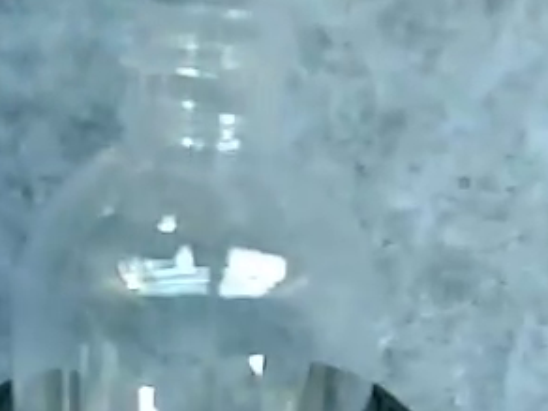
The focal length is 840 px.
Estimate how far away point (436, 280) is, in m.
0.12
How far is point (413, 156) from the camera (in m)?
0.12
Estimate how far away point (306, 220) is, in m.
0.11
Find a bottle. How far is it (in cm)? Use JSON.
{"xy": [196, 346], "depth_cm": 11.0}
